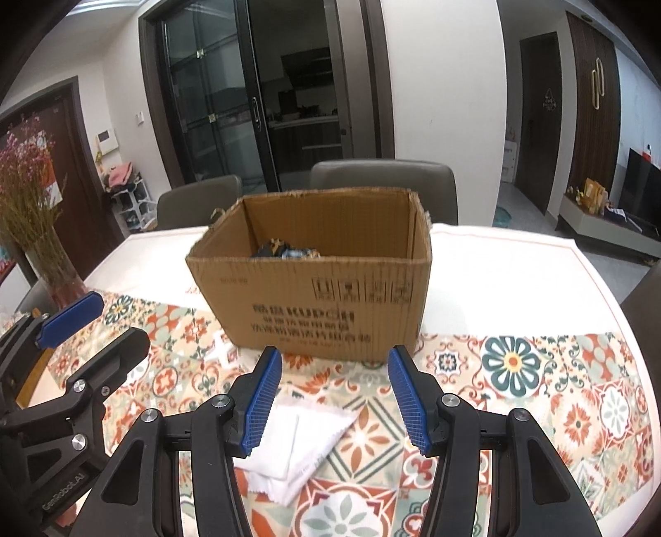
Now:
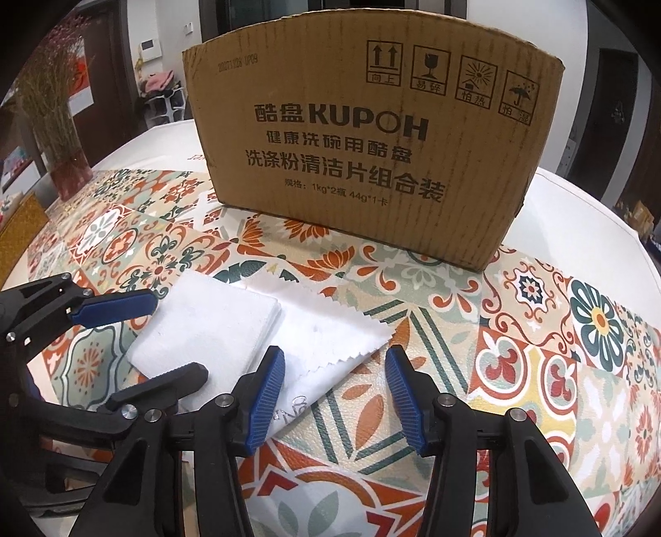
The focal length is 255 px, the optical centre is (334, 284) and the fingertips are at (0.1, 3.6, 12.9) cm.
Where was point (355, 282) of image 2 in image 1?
[334, 391]
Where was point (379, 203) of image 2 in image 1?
[337, 346]
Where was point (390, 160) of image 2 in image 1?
[338, 329]
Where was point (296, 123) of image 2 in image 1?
[280, 314]
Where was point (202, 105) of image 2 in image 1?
[211, 298]
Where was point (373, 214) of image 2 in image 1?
[336, 350]
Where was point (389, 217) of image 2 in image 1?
[345, 350]
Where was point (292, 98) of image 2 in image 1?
[275, 303]
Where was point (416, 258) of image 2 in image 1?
[367, 366]
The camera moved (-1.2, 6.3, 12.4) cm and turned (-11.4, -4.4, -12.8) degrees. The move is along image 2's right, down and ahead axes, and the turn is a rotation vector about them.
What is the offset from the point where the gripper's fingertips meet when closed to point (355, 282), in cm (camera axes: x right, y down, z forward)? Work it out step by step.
In image 1: (334, 391)
Lens distortion: too large to triangulate
Depth by eye ≈ 15.5 cm
Right of the camera = (x − centre x) × depth ÷ focal length = (355 − 334) × 15.5 ÷ 255 = 1.3 cm
Down from the camera = (y − centre y) × depth ÷ focal length = (282 − 284) × 15.5 ÷ 255 = -0.1 cm
From the fingertips = (right, down, depth) − fingertips = (1.3, -0.1, 15.5) − (0.1, 3.6, 12.9) = (1.2, -3.7, 2.6) cm
Is that point where the fingertips would close? no
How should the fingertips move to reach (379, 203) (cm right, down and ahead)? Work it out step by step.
In image 1: (337, 346)
Lens distortion: small
Corrected for the turn = (337, 346) rotated by (11.4, 4.4, 12.8) degrees = (348, 296)
Shift in y = 296 − 203 = 93 px
Pixels from centre = 296 − 284 = 12 px
Depth = (focal length × move down − pixels from centre × move ahead) ÷ shift = (255 × 6.3 − 12 × 12.4) ÷ 93 = (1606.5 − 148.8) ÷ 93 = 1457.7 ÷ 93 = 15.7 cm
Right of the camera ≈ 2.9 cm
Down from the camera ≈ -5.2 cm
From the fingertips = (right, down, depth) − fingertips = (2.9, -5.2, 15.7) − (0.1, 3.6, 12.9) = (2.8, -8.8, 2.8) cm
Is that point where the fingertips would close? no
